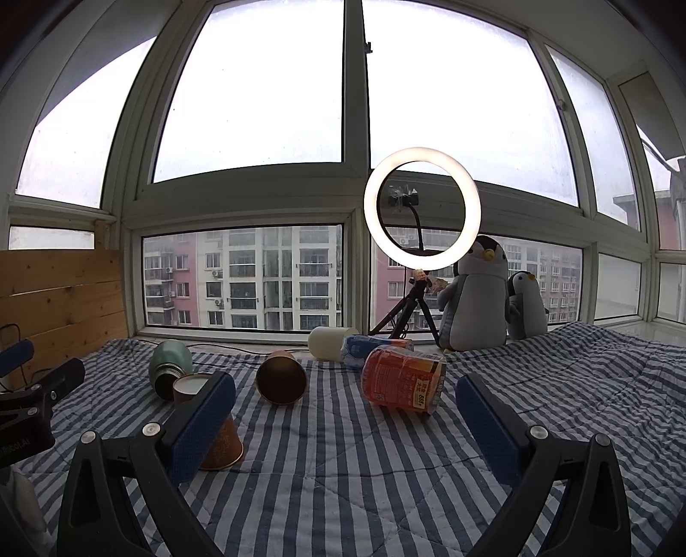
Of the two, point (264, 507) and the white cylinder at (332, 342), which is closest to the camera? Answer in JSON.

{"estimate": "point (264, 507)"}

how far away is point (241, 497) from the camera in this shot
(in cm) Answer in JSON.

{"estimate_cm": 17.1}

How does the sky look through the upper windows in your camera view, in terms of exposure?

It is very bright and washed out to almost plain white.

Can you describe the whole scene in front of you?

I see a striped fabric surface with several containers lying or standing on it, in front of large windows. A lit ring light on a tripod and some penguin plush toys are near the glass, and apartment buildings are visible outside. Dark gripper parts show at the bottom of my view.

Quick one: depth of point (195, 255)? (in cm) Answer in JSON.

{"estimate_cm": 67.5}

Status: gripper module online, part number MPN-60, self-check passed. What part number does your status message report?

MPN-60

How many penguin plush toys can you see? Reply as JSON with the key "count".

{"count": 2}

Can you tell how far point (294, 75) is from the camera? (in cm) Answer in JSON.

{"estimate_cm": 58.0}

